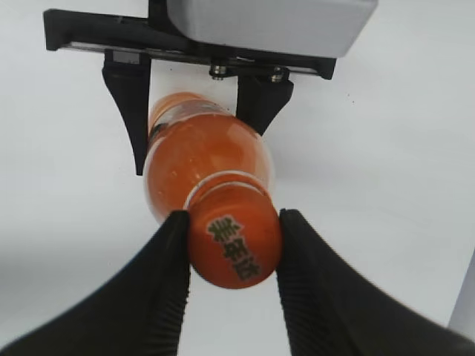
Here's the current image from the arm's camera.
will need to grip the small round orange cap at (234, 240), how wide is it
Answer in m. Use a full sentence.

The small round orange cap at (234, 240) is approximately 0.028 m in width.

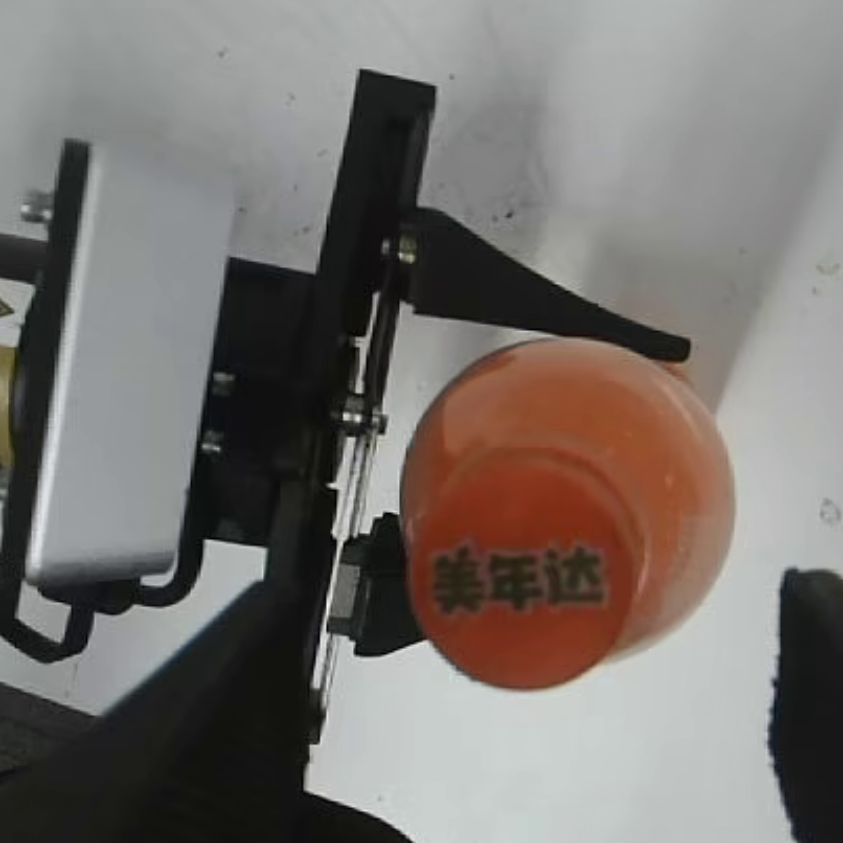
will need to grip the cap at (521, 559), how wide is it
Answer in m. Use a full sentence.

The cap at (521, 559) is approximately 0.029 m in width.

